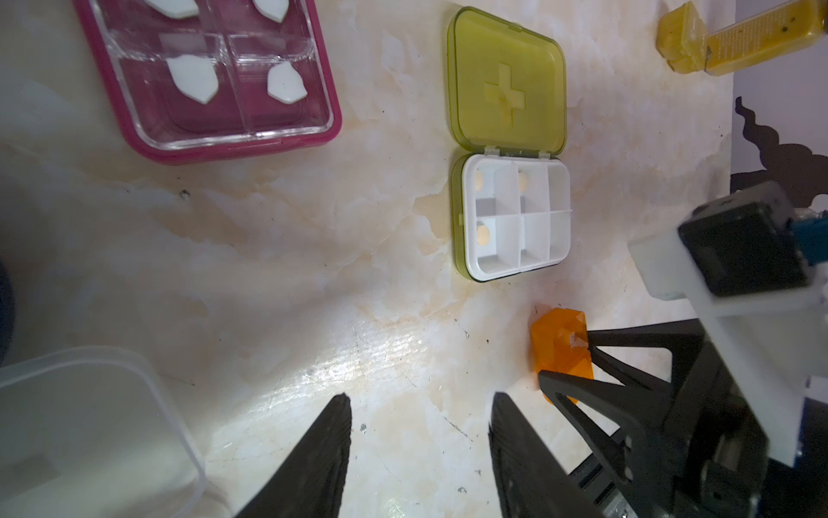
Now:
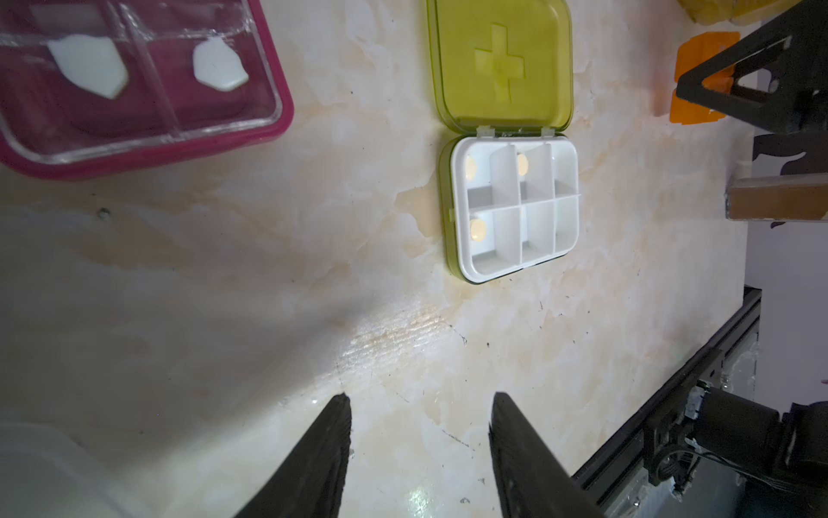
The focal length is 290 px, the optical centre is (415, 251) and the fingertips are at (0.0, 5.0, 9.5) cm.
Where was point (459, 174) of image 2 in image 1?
[469, 185]
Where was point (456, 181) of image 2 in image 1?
[466, 190]
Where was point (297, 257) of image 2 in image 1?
[330, 245]
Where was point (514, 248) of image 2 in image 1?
[513, 254]
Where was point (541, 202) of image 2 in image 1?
[538, 214]
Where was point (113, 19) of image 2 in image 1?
[214, 45]
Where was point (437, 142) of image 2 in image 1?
[450, 157]
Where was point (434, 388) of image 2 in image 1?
[439, 377]
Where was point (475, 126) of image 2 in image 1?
[483, 146]
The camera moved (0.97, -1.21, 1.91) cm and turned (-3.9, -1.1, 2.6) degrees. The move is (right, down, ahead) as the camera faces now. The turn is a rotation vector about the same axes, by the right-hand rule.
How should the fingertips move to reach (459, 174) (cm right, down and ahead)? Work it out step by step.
Match in image 1: (469, 185)
Lens distortion: small
Without the rotation = (469, 185) rotated by (3.9, 1.1, -2.6) degrees = (472, 161)
Parallax in x = 472 - 459 = 13 px
Pixels from centre = 472 - 415 = 57 px
Depth = (focal length * move right - pixels from centre * move ahead) / parallax = (290 * 0.97 - 57 * 1.91) / 13 = (281.3 - 108.87) / 13 = 172.43 / 13 = 13.3 cm
Right of the camera: about 2.0 cm
Down from the camera: about -3.3 cm
From the fingertips = (right, down, depth) - fingertips = (2.0, -3.3, 13.3) - (0.0, 5.0, 9.5) = (2.0, -8.3, 3.8) cm
Between the fingers? no
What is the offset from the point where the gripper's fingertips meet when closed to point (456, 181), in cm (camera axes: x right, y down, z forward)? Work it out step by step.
Match in image 1: (466, 190)
Lens distortion: small
Without the rotation = (466, 190) rotated by (3.9, 1.1, -2.6) degrees = (469, 166)
Parallax in y = 166 - 181 = -15 px
Pixels from centre = 166 - 251 = -85 px
Depth = (focal length * move down - pixels from centre * move ahead) / parallax = (290 * (-1.21) - (-85) * 1.91) / (-15) = (-350.9 - (-162.35)) / (-15) = -188.55 / (-15) = 12.6 cm
Right of the camera = (x - centre x) * depth / focal length = (456 - 415) * 12.6 / 290 = 1.8 cm
Down from the camera = (y - centre y) * depth / focal length = (181 - 251) * 12.6 / 290 = -3.0 cm
From the fingertips = (right, down, depth) - fingertips = (1.8, -3.0, 12.6) - (0.0, 5.0, 9.5) = (1.8, -8.0, 3.1) cm
Between the fingers? no
